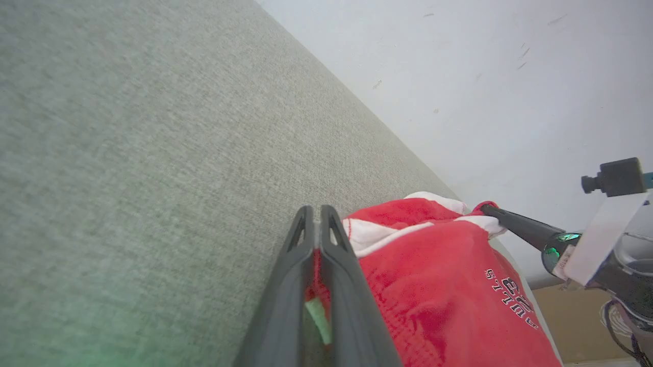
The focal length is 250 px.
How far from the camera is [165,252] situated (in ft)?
0.27

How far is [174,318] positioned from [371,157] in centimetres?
18.1

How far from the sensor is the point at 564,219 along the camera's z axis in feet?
2.26

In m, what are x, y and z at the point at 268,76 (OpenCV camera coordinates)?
(-0.039, -0.070, 0.174)

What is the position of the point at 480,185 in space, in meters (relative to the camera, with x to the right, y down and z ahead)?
(0.395, 0.022, 0.632)

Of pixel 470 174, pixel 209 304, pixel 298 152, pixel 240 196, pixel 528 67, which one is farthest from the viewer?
pixel 470 174

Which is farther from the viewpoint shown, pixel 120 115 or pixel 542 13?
pixel 542 13

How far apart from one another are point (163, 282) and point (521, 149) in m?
0.68

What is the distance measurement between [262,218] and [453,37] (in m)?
0.45

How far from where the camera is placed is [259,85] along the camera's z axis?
16.0 centimetres

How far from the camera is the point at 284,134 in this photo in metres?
0.15

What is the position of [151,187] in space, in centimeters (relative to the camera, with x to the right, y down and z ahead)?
(-6.0, 0.4, 8.7)

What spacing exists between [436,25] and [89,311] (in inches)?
19.59

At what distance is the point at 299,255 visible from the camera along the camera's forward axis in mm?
76

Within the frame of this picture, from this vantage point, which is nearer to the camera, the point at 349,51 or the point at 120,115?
the point at 120,115

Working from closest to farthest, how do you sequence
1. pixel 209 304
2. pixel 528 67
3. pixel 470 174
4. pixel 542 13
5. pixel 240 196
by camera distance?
pixel 209 304
pixel 240 196
pixel 542 13
pixel 528 67
pixel 470 174

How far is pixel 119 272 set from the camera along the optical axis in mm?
71

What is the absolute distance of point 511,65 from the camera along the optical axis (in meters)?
0.42

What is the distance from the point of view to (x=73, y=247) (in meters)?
0.07

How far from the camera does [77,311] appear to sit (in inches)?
2.45

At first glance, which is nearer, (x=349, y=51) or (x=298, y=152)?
(x=298, y=152)

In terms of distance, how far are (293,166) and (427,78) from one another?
1.371 feet
